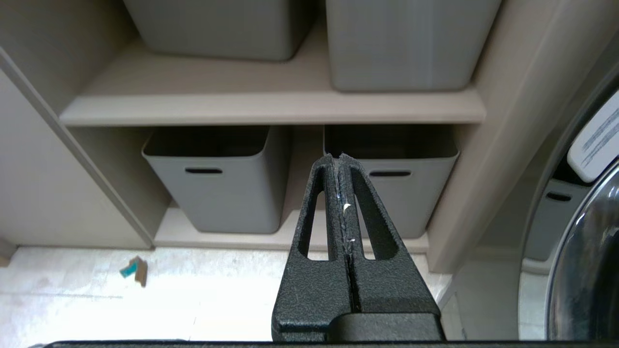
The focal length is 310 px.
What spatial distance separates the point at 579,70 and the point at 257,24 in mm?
491

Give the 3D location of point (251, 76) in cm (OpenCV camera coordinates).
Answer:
(-11.5, -18.5, 61.0)

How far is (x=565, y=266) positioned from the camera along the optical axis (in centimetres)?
31.9

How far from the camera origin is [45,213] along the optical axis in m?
0.742

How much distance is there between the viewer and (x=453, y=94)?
0.529 m

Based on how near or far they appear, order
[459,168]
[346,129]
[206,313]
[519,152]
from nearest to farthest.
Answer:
[519,152] → [459,168] → [206,313] → [346,129]

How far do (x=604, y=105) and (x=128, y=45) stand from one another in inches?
33.66

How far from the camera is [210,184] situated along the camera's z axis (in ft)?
2.224

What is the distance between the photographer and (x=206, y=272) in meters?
0.809

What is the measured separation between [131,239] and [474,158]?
82.0cm

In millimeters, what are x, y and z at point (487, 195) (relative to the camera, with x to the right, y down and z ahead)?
(316, 42, 560)

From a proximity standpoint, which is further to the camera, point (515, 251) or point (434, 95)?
point (434, 95)

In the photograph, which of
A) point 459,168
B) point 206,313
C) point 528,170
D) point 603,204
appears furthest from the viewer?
point 206,313

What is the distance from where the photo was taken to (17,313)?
2.496 feet

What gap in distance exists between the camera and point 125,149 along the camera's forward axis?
0.718m

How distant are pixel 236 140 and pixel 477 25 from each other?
0.688 meters

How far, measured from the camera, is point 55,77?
0.538 m

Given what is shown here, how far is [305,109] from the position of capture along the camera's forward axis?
0.528 metres

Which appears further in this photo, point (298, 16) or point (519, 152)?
point (298, 16)

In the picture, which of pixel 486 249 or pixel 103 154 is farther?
pixel 103 154

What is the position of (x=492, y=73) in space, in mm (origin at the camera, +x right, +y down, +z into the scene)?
(275, -150, 476)

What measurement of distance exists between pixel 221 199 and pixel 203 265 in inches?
8.82

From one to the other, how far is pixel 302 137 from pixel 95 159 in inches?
24.38
